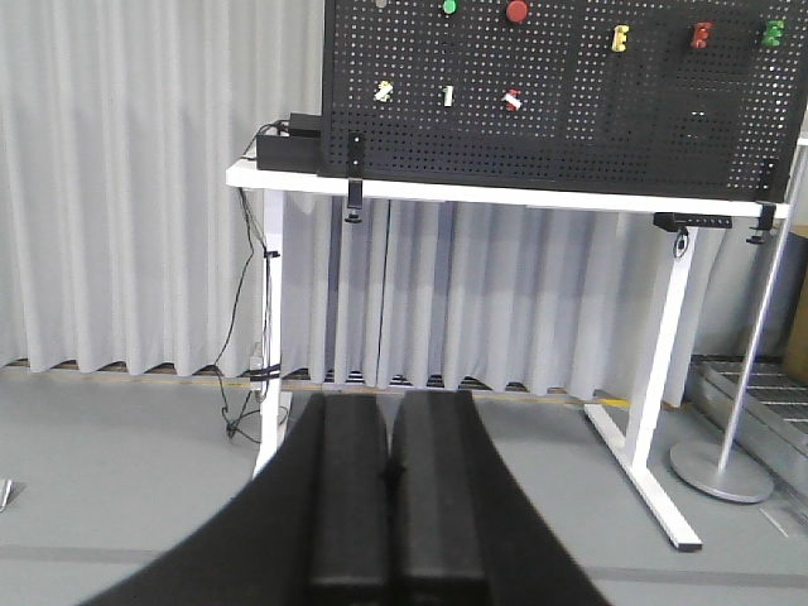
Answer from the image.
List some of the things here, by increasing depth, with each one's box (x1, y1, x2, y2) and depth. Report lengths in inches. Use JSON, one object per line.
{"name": "red pushpin", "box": [691, 21, 713, 49], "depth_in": 46.5}
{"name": "white pushpin", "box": [375, 81, 394, 102], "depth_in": 47.8}
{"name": "black pegboard", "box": [323, 0, 808, 202], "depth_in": 49.6}
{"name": "black box", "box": [256, 135, 321, 173], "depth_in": 50.4}
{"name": "round metal stand", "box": [670, 442, 774, 504], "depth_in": 70.1}
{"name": "white curtain", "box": [0, 0, 766, 401], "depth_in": 77.5}
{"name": "cardboard box", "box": [783, 226, 808, 384], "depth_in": 81.1}

